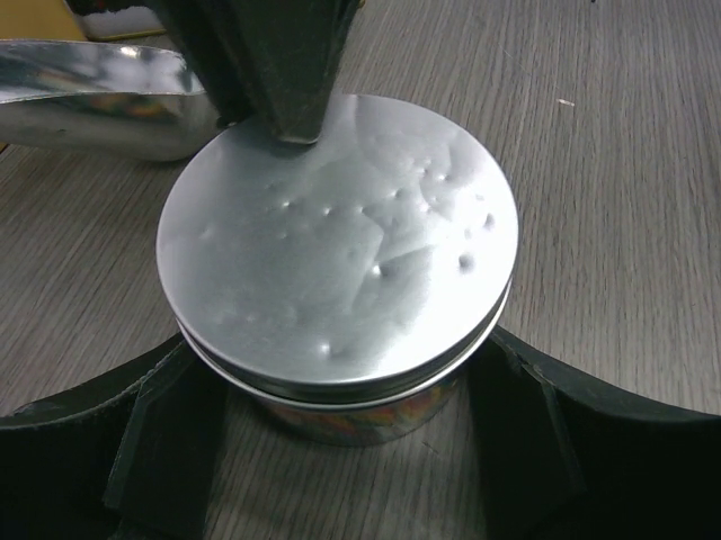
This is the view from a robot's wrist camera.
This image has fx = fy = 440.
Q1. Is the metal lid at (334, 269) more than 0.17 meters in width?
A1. no

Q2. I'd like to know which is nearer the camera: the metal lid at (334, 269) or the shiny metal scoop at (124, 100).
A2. In this photo, of the metal lid at (334, 269) and the shiny metal scoop at (124, 100), the one closer to the camera is the metal lid.

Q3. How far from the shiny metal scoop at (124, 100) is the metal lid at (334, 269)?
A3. Measured point to point, the metal lid at (334, 269) and the shiny metal scoop at (124, 100) are 5 inches apart.

